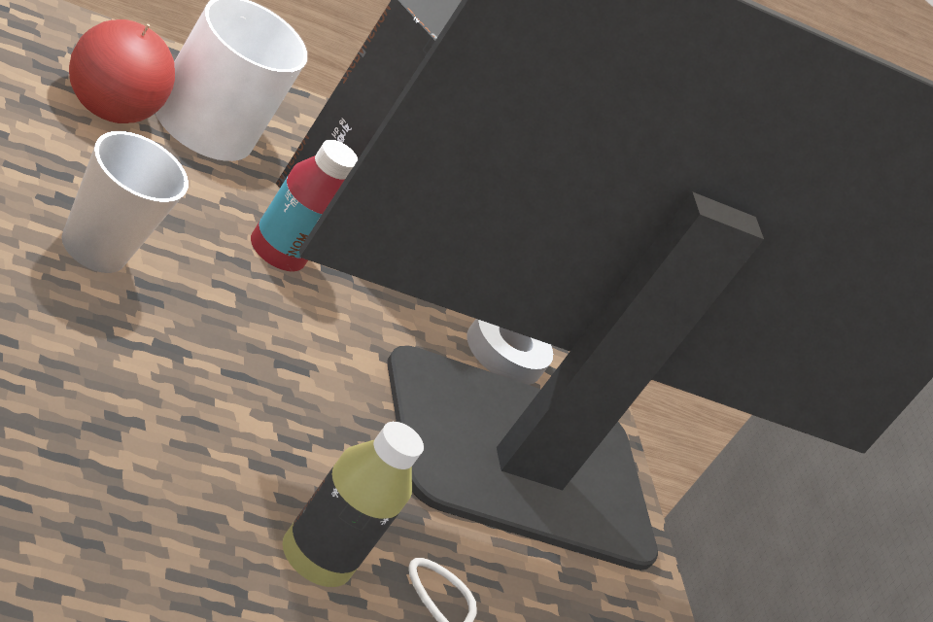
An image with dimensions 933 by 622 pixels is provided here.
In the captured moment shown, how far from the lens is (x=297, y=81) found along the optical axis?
323.4cm

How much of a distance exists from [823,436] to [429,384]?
311mm

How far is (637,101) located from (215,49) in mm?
403

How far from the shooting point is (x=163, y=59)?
1.730 m

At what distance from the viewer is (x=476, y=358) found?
1.787 m

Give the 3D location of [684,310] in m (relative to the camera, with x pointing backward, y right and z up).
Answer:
(-1.594, 0.156, 0.000)

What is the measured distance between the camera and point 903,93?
152.4 cm

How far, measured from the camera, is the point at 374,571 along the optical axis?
60.37 inches

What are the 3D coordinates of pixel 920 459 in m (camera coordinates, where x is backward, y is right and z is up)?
(-2.076, 0.422, -0.138)

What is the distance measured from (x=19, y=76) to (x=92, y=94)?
0.217 feet

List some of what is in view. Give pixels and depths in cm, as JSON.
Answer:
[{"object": "bottle", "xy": [353, 506], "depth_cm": 145.4}, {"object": "monitor", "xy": [641, 243], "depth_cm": 158.2}]

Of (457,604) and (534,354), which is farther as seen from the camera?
(534,354)

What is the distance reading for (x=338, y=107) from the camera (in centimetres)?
176.4

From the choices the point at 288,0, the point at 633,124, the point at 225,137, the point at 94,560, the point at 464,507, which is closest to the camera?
the point at 94,560

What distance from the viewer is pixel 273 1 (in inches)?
132.51

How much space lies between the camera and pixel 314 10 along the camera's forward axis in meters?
3.412

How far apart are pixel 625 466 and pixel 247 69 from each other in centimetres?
43.1

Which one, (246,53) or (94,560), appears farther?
(246,53)
